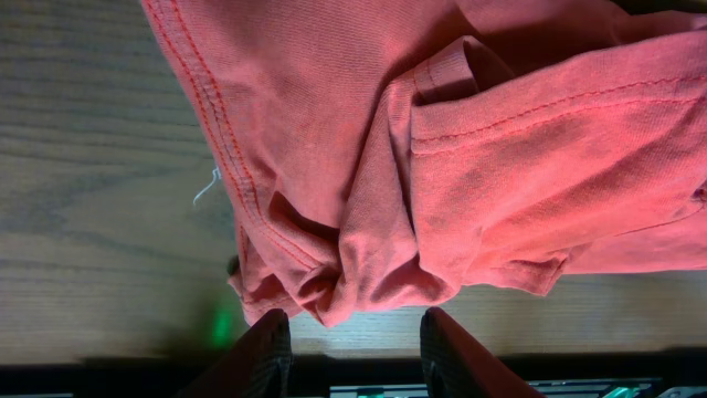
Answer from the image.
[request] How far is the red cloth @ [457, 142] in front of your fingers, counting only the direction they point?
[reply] Still 63 mm.
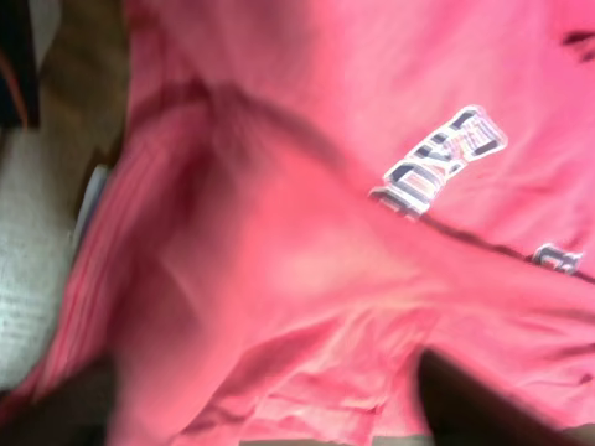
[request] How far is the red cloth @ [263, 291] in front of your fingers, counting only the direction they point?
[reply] Still 84 mm.
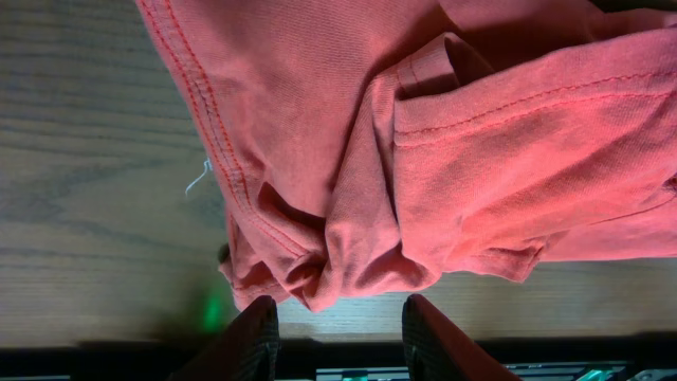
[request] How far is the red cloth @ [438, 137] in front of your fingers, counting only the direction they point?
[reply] Still 63 mm.
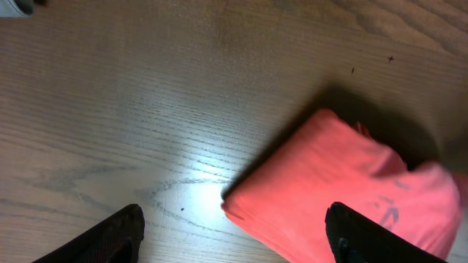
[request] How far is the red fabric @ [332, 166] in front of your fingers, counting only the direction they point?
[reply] Still 130 mm.
